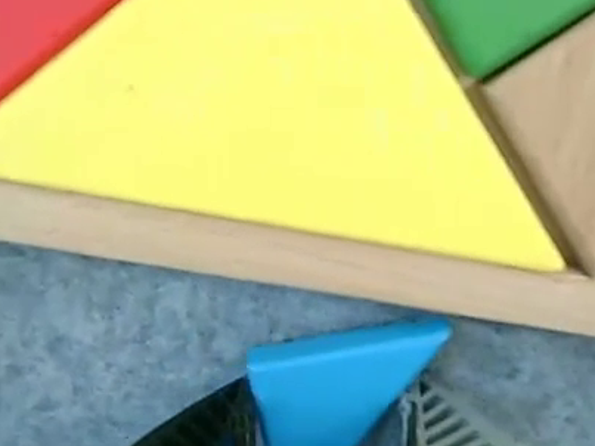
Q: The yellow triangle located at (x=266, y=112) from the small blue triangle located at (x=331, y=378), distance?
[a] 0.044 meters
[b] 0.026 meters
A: [a] 0.044 meters
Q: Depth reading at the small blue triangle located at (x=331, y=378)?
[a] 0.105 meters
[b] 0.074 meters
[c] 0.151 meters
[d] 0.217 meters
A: [a] 0.105 meters
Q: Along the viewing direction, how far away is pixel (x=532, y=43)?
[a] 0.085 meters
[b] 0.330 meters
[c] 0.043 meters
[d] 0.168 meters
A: [a] 0.085 meters
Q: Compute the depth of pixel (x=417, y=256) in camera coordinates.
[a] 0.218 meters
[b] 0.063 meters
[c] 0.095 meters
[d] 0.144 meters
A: [c] 0.095 meters
